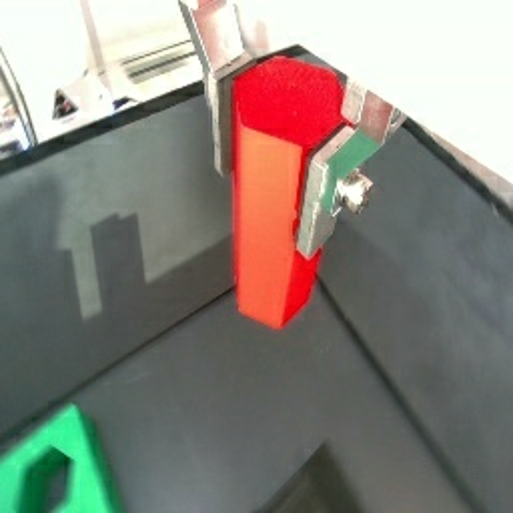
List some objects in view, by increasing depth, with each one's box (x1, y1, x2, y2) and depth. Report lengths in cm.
1. green plastic block: [321, 130, 381, 214], 10.3 cm
2. green plastic block: [0, 405, 120, 513], 31.8 cm

